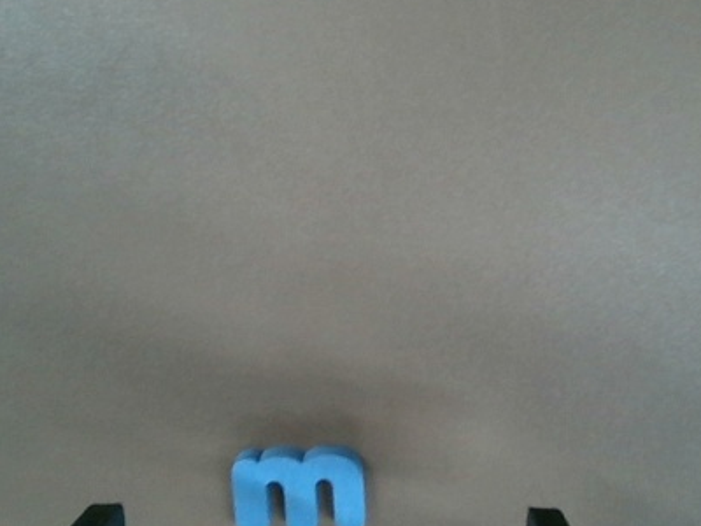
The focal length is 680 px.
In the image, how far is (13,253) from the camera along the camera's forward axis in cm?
18.7

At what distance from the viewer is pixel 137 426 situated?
191 millimetres

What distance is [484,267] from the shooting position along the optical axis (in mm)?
184

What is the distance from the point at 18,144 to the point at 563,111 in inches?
5.73

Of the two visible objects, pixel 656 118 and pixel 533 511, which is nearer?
pixel 533 511

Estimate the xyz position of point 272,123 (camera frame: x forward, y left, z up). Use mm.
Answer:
(182, 21, 37)

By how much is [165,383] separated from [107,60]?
88mm

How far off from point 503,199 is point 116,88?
0.107 metres

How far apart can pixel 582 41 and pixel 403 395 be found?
106mm

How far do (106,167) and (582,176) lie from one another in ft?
0.419

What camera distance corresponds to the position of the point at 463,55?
0.588 feet

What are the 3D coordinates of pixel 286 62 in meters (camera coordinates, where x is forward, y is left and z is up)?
(0.180, 0.017, 0.052)

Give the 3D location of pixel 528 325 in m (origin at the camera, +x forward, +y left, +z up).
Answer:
(0.186, -0.049, -0.017)

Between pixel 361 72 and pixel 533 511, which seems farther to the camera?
pixel 361 72

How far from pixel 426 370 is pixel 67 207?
10.7 centimetres

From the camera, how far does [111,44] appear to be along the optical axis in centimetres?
18.1

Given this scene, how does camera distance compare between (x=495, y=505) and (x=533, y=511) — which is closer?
(x=533, y=511)

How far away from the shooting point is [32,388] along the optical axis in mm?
191

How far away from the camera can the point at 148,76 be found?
7.15 inches

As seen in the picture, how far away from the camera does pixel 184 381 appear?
0.190 metres

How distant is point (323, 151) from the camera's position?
0.599ft
